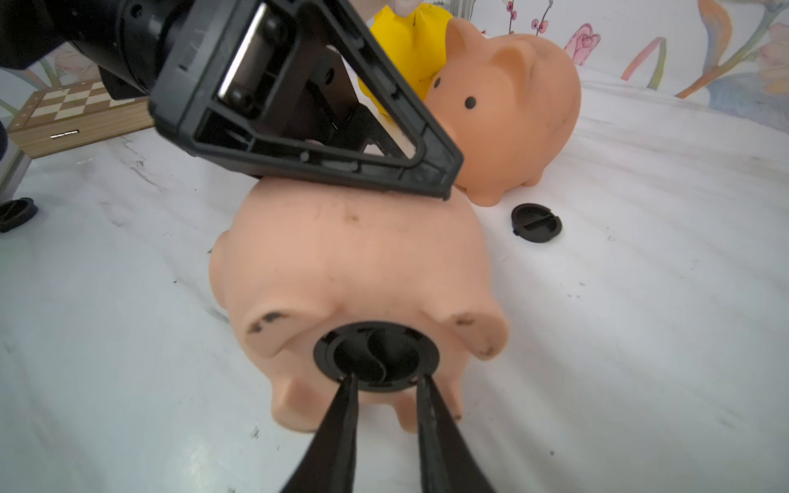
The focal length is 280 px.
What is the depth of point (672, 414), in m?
0.133
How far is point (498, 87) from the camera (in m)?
0.164
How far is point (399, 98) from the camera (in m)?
0.085
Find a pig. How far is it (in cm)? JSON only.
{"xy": [502, 100], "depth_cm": 16.2}
